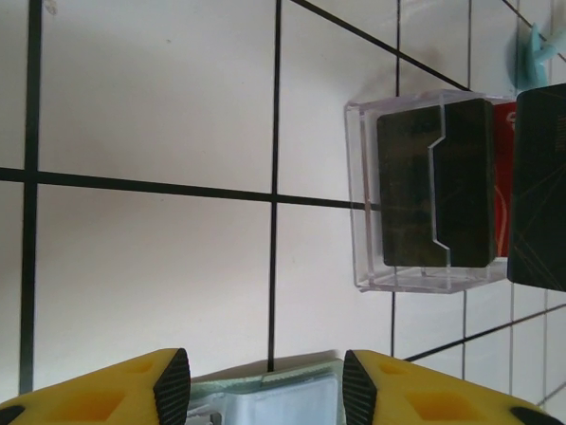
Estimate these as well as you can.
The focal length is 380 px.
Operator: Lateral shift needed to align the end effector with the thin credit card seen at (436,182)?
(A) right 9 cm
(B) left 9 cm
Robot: (A) right 9 cm
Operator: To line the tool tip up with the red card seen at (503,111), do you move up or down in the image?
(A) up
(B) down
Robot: (A) up
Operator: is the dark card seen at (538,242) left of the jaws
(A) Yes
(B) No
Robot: (B) No
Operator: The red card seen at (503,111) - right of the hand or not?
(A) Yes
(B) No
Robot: (A) Yes
